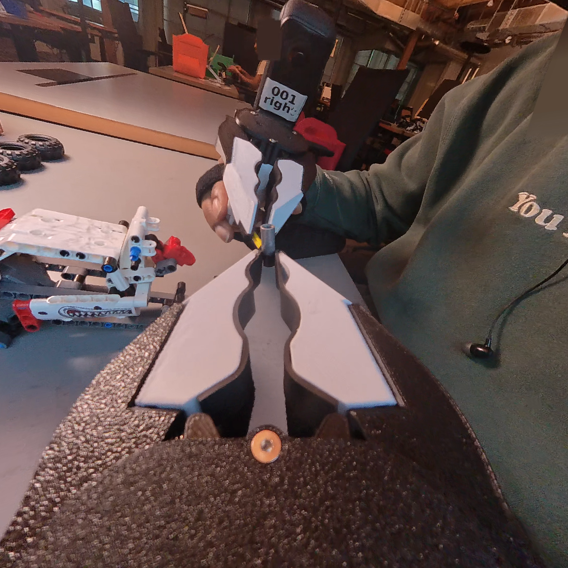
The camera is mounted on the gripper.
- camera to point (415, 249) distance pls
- 298 millimetres
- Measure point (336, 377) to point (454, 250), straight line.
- 248 millimetres
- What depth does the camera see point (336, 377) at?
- 71 millimetres
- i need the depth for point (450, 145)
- 307 millimetres
